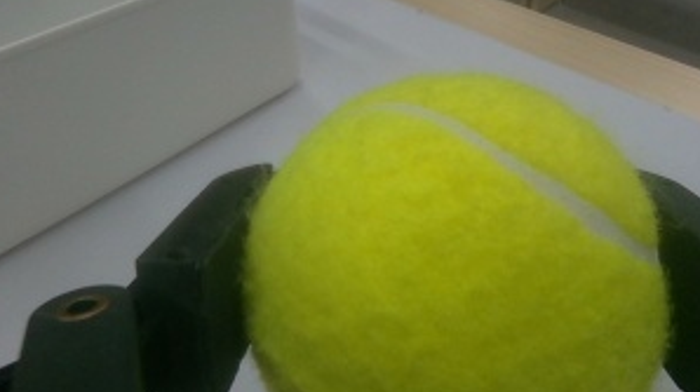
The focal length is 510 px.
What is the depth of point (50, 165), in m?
0.236
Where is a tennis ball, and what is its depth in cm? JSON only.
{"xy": [454, 280], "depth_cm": 6.1}
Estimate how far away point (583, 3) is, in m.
1.837
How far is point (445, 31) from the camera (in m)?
0.393
